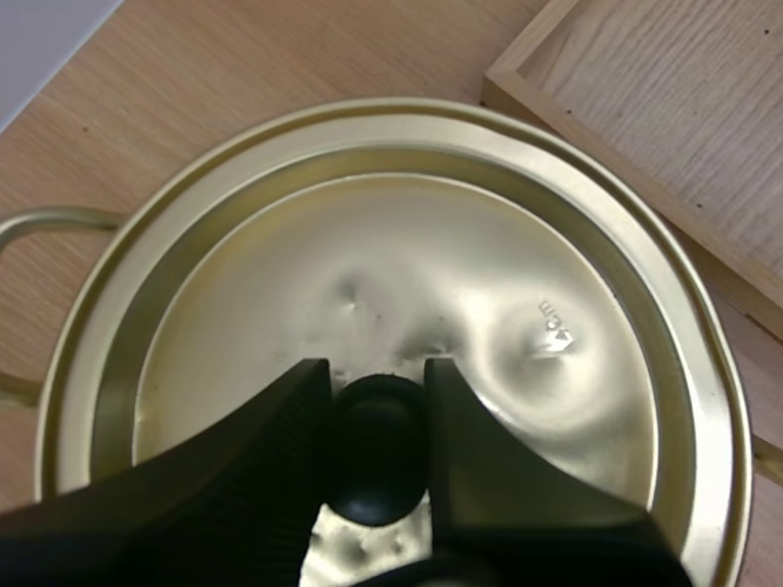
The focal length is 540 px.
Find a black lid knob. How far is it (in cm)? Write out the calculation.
Position in the image: (375, 455)
Endpoints: (377, 375), (377, 527)
Size in the image = 527 - 375 = 152 px
Physical size: about 3.2 cm
Distance from the camera = focal length * physical size / size in the image = 540 * 3.2 / 152 = 11.4 cm
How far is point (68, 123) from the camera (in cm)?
22.2
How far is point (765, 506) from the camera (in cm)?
19.3
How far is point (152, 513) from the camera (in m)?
0.06
